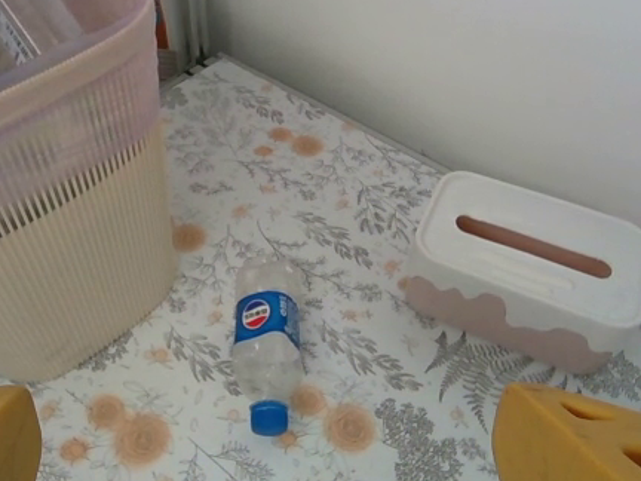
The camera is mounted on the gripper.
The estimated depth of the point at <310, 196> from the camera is 67.9 cm.
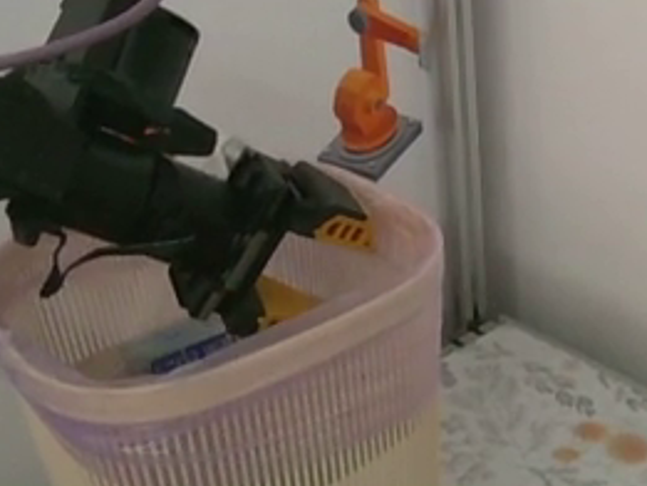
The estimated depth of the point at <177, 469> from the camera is 48.9 cm.
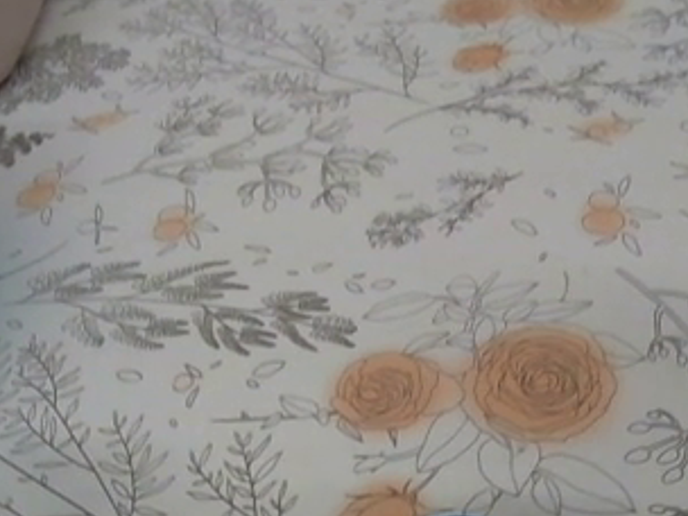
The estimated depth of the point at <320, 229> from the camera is 29.0 cm.
